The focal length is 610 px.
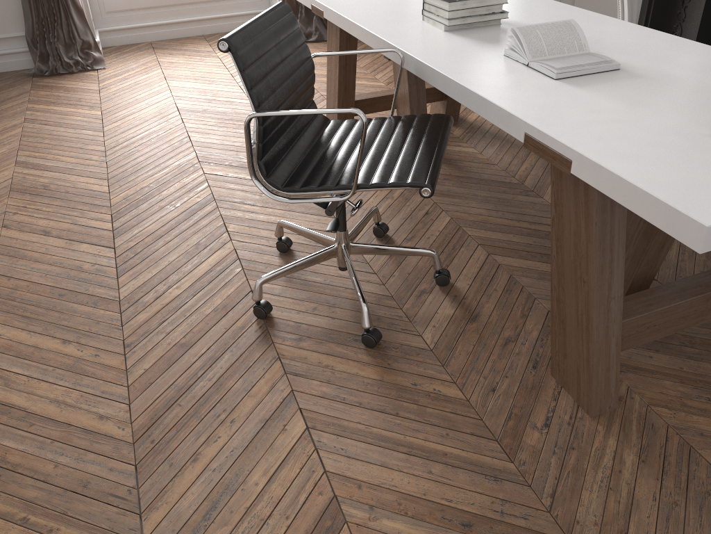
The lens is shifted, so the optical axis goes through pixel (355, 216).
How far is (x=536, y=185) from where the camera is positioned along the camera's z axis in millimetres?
2782

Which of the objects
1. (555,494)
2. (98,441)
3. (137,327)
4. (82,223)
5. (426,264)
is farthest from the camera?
(82,223)

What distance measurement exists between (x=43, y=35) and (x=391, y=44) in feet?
11.3

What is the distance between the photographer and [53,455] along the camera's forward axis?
160 cm

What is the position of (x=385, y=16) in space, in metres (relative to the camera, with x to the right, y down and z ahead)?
(0.12, -0.82, 2.50)

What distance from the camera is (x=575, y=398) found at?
1.70 metres

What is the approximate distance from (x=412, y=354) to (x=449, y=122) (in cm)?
76

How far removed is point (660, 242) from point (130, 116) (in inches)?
120

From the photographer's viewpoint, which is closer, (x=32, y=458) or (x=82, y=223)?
(x=32, y=458)

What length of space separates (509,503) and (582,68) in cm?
118

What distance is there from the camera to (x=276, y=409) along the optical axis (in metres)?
1.71

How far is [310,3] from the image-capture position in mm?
2917

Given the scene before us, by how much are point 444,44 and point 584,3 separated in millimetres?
2527

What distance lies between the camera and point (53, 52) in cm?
448

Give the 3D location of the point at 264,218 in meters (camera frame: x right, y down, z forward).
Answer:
(-0.39, 0.01, 2.61)

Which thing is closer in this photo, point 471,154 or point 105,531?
point 105,531

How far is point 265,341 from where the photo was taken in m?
1.96

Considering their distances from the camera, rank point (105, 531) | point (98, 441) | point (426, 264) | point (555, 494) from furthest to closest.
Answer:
point (426, 264) → point (98, 441) → point (555, 494) → point (105, 531)

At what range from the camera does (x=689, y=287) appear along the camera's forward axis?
1768 millimetres

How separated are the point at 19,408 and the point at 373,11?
1935 mm

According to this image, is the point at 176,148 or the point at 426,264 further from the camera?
the point at 176,148

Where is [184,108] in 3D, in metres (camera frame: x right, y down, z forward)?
(-1.06, -0.67, 3.81)

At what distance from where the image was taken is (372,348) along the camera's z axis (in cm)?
190
